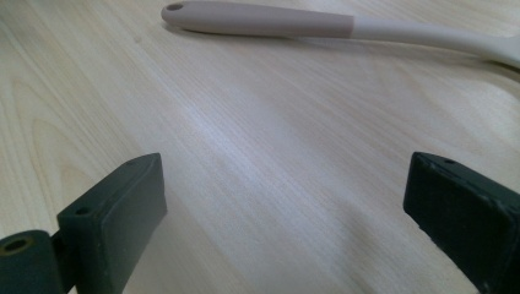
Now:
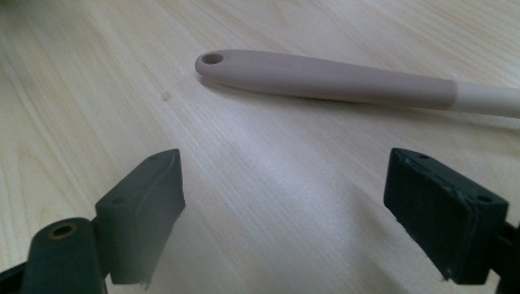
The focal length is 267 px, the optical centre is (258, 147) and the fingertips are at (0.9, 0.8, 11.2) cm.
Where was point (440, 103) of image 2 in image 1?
[341, 33]
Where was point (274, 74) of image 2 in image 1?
[221, 16]
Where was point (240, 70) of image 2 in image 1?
[196, 14]
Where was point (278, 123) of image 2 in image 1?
[226, 55]
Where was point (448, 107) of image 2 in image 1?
[347, 36]
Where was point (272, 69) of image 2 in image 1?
[220, 12]
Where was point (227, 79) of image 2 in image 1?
[186, 22]
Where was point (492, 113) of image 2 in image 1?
[381, 39]
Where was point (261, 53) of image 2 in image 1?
[213, 2]
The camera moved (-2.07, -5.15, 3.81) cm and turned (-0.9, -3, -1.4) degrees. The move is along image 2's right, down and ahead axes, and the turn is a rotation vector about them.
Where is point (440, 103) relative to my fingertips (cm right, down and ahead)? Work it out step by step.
In image 1: (341, 33)
Lens distortion: small
With the camera's turn undone = (341, 33) rotated by (0.9, 3, 1.4) degrees = (360, 28)
Shift in x = 360 - 440 = -80 px
Pixels from centre = 360 - 258 = 102 px
Depth = (focal length · move right - pixels from centre · move ahead) / shift = (267 · (-2.07) - 102 · 3.81) / (-80) = (-552.69 - 388.62) / (-80) = -941.31 / (-80) = 11.8 cm
Right of the camera = (x - centre x) · depth / focal length = (440 - 258) · 11.8 / 267 = 8.0 cm
Down from the camera = (y - centre y) · depth / focal length = (103 - 147) · 11.8 / 267 = -1.9 cm
Offset = (right, down, depth) - fingertips = (8.0, -1.9, 11.8) - (0.9, 0.8, 11.2) = (7.1, -2.7, 0.6) cm
Between the fingers? no
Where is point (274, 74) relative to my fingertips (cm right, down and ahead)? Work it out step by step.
In image 1: (221, 16)
Lens distortion: small
With the camera's turn undone = (221, 16) rotated by (0.9, 3, 1.4) degrees = (238, 11)
Shift in y = 11 - 74 = -63 px
Pixels from centre = 11 - 147 = -136 px
Depth = (focal length · move down - pixels from centre · move ahead) / shift = (267 · (-5.15) - (-136) · 3.81) / (-63) = (-1375.05 - (-518.16)) / (-63) = -856.89 / (-63) = 13.6 cm
Right of the camera = (x - centre x) · depth / focal length = (274 - 258) · 13.6 / 267 = 0.8 cm
Down from the camera = (y - centre y) · depth / focal length = (74 - 147) · 13.6 / 267 = -3.7 cm
Offset = (right, down, depth) - fingertips = (0.8, -3.7, 13.6) - (0.9, 0.8, 11.2) = (-0.1, -4.5, 2.4) cm
Between the fingers? no
